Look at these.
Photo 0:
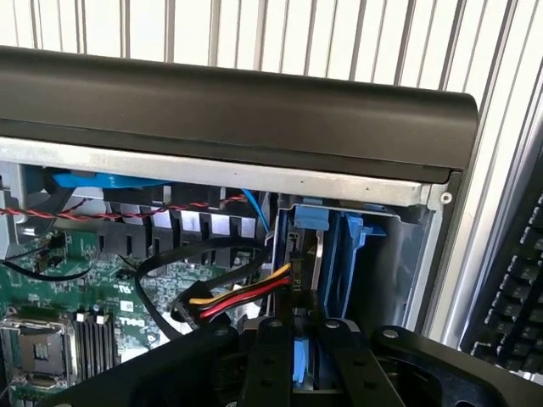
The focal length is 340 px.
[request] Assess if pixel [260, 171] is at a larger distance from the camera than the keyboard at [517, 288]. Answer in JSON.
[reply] {"result": false}
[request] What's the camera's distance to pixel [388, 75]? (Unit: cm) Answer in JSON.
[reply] {"result_cm": 29.2}
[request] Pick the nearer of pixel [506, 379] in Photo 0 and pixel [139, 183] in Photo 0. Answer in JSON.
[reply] {"result": "pixel [506, 379] in Photo 0"}
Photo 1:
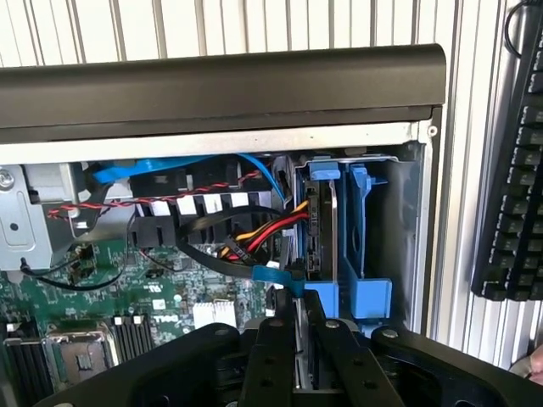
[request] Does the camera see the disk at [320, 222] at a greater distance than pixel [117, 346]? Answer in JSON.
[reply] {"result": false}
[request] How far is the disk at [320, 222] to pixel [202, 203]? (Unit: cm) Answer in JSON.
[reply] {"result_cm": 10.0}
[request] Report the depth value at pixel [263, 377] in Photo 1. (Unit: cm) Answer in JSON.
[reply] {"result_cm": 7.7}
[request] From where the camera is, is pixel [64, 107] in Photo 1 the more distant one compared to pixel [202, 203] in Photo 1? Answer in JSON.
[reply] {"result": false}
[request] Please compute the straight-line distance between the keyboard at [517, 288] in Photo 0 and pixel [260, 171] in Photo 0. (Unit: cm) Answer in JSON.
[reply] {"result_cm": 28.7}
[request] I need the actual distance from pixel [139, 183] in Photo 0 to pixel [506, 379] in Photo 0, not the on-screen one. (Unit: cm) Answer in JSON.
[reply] {"result_cm": 15.2}
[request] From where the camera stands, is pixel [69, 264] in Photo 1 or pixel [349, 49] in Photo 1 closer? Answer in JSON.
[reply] {"result": "pixel [349, 49] in Photo 1"}
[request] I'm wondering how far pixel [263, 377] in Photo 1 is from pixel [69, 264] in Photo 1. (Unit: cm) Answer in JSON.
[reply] {"result_cm": 35.0}
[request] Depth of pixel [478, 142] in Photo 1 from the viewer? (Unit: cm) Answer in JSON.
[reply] {"result_cm": 34.7}
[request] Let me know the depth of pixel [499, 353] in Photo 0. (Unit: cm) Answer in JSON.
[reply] {"result_cm": 32.6}
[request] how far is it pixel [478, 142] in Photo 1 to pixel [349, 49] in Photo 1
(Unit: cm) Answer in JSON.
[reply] {"result_cm": 25.4}
